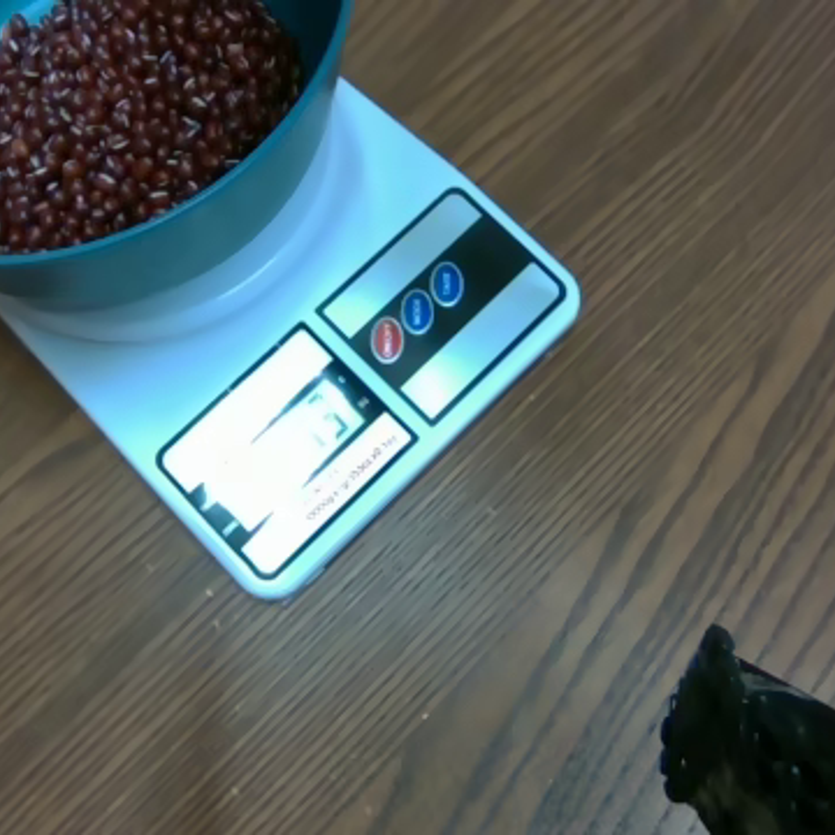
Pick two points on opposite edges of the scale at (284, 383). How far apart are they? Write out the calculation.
True span ≈ 15.1 cm
Edge pixels: (127, 458), (440, 159)
Span in pixels = √((440 - 127)² + (458 - 159)²) = 433 px
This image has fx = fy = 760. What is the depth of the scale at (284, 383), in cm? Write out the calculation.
Depth = focal length · true span / span in pixels = 760 · 15.1 / 433 = 26.5 cm
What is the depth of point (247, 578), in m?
0.237
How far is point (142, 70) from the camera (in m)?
0.244
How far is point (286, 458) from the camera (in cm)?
24.5
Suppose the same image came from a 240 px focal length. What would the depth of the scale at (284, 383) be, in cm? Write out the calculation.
Depth = focal length · true span / span in pixels = 240 · 15.1 / 433 = 8.4 cm
